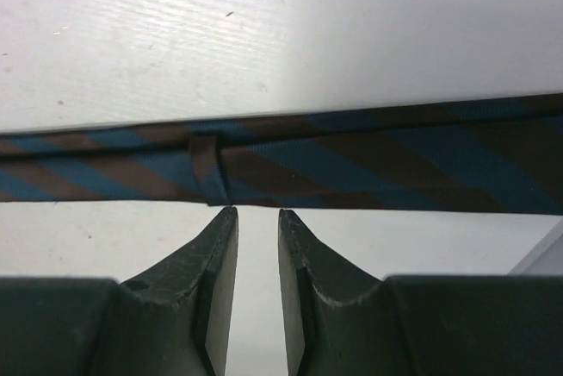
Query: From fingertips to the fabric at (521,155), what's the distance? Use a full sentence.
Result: The fabric lies roughly 12.1 cm from the fingertips.
